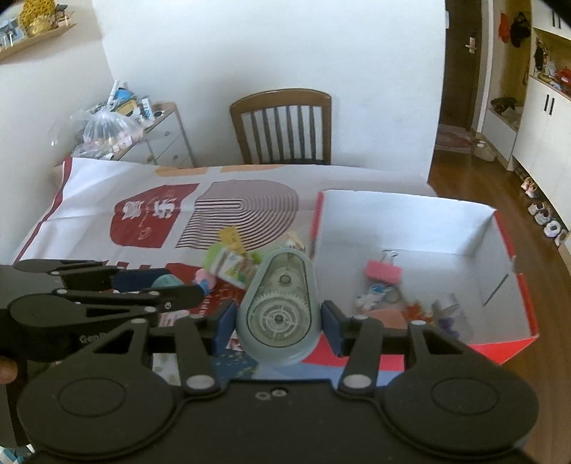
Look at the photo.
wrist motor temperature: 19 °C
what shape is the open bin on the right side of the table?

It's rectangular with an open top.

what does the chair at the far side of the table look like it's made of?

It looks like it's made of wood.

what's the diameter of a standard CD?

120 mm

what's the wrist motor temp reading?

19 °C

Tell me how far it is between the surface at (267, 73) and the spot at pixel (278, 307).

116.6 cm.

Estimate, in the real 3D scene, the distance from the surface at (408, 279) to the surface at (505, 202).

195.2 cm.

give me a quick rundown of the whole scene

A black gripper is holding a clear, rounded item with a green rim over a table with a patterned cloth. There's a white bin with red outer sides holding a few small items, and more small colorful things lie beside it. Behind the table are a slatted chair, a white wall and a doorway area with shoes on the floor.

